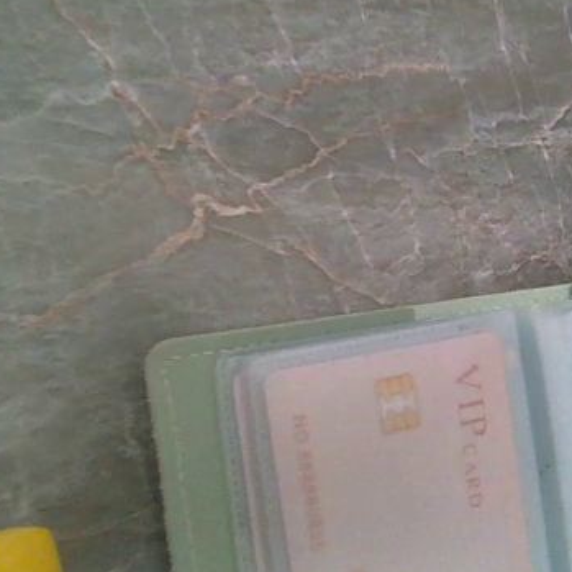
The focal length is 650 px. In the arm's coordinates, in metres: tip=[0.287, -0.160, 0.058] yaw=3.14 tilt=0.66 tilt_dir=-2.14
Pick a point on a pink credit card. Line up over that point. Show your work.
Pink credit card: at (408, 531)
Going straight down, the gripper lands at: (300, 491)
Gap right in the picture ≈ 0.023 m
Gap up in the picture ≈ -0.009 m
Picture right, in the arm's axes = (cos(yaw), sin(yaw)) = (cos(3.14), sin(3.14)) = (-1.000, 0.002)
Picture up, in the arm's axes = (-sin(yaw), cos(yaw)) = (-0.002, -1.000)
Move = gap right × picture right + gap up × picture up = 0.023 × (-1.000, 0.002) + (-0.009) × (-0.002, -1.000) = (-0.023, 0.009) m
Goal = tip + move = (0.287, -0.160) + (-0.023, 0.009) = (0.264, -0.151) m
Length of the move = √((-0.023)² + 0.009²) = 0.025 m
Already lined up (within 0.02 m)? 0.025 ≥ 0.02, so no
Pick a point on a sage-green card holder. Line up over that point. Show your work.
Sage-green card holder: at (184, 448)
Going straight down, the gripper lands at: (300, 491)
Gap right in the picture ≈ -0.022 m
Gap up in the picture ≈ 0.010 m
Picture right, in the arm's axes = (cos(yaw), sin(yaw)) = (cos(3.14), sin(3.14)) = (-1.000, 0.002)
Picture up, in the arm's axes = (-sin(yaw), cos(yaw)) = (-0.002, -1.000)
Move = gap right × picture right + gap up × picture up = -0.022 × (-1.000, 0.002) + 0.010 × (-0.002, -1.000) = (0.022, -0.010) m
Goal = tip + move = (0.287, -0.160) + (0.022, -0.010) = (0.309, -0.170) m
Length of the move = √(0.022² + (-0.010)²) = 0.024 m
Already lined up (within 0.02 m)? 0.024 ≥ 0.02, so no
